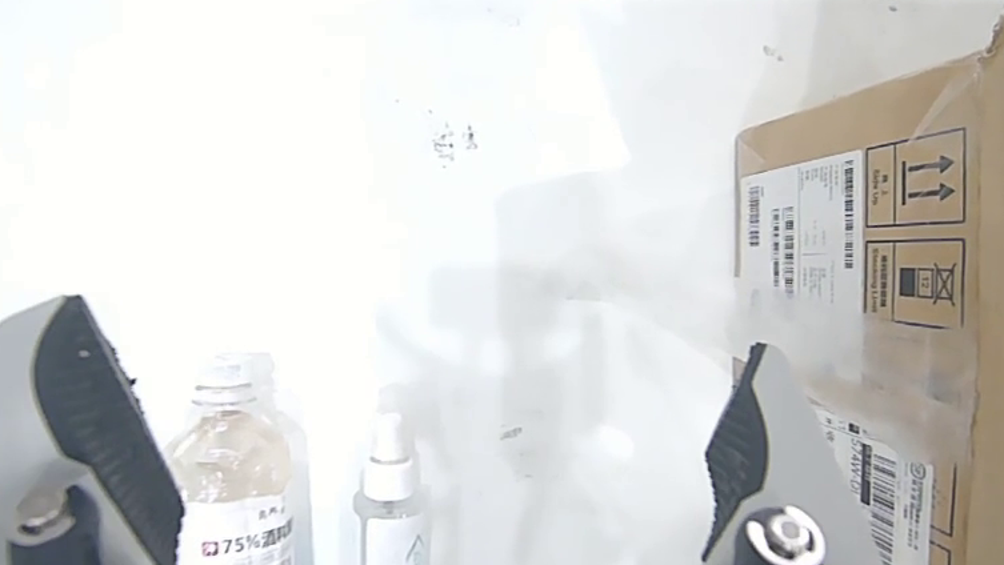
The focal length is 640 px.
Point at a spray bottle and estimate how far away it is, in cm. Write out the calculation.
Location: (394, 563)
Endpoints: (359, 533), (429, 531)
Span in the image = √((429 − 359)² + (533 − 531)²) = 70 px
True span ≈ 3.7 cm
Distance = focal length × true span ÷ span in the image = 640 × 3.7 ÷ 70 = 33.8 cm
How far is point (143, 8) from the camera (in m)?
0.329
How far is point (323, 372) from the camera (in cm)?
35.5
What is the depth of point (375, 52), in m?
0.340
